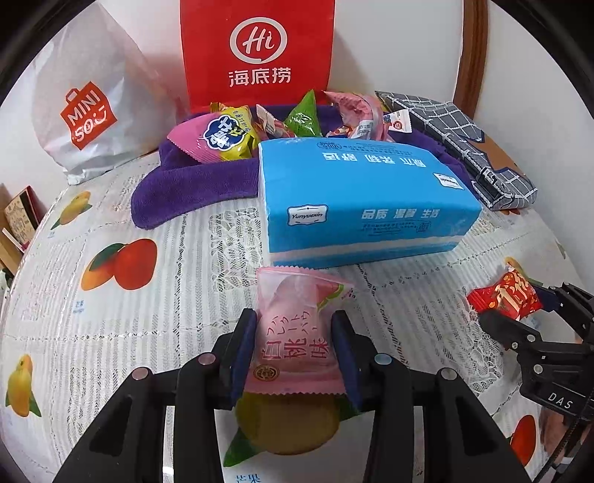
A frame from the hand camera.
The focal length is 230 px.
**Question:** which one closer to camera, the point at <397, 278> or the point at <320, 107>?
**Answer:** the point at <397, 278>

**Question:** Estimate depth: the point at <293, 370>. A rough figure will do.
**Answer:** 93 mm

**Question:** Compute the depth difference, the point at <406, 86> minus the point at <325, 185>. A rough figure will do.
**Answer:** 286 mm

**Question:** Depth to the point at <186, 136>, please. A rough figure will do.
**Answer:** 171 mm

